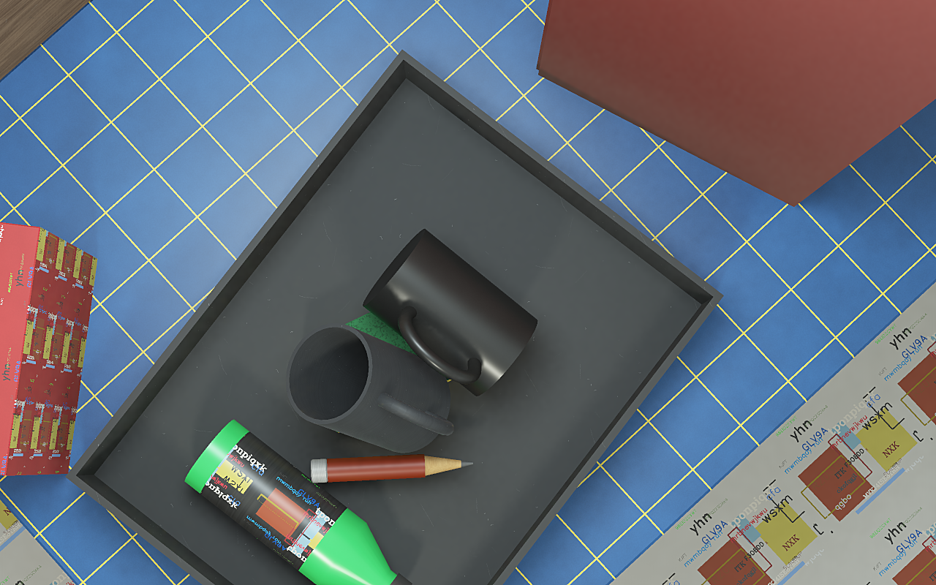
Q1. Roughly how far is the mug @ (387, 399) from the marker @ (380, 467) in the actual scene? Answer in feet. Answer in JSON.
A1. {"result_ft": 0.4}

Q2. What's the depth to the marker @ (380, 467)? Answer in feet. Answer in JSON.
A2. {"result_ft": 4.9}

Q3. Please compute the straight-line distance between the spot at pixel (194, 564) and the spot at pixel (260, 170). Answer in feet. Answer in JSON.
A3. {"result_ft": 1.0}

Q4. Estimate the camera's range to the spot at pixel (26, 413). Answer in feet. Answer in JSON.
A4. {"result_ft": 4.4}

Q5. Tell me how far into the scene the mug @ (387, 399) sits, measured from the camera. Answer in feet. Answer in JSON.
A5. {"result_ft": 4.5}

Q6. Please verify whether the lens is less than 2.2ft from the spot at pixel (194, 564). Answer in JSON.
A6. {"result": false}

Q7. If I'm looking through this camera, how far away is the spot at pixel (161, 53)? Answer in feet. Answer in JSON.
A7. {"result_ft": 5.1}

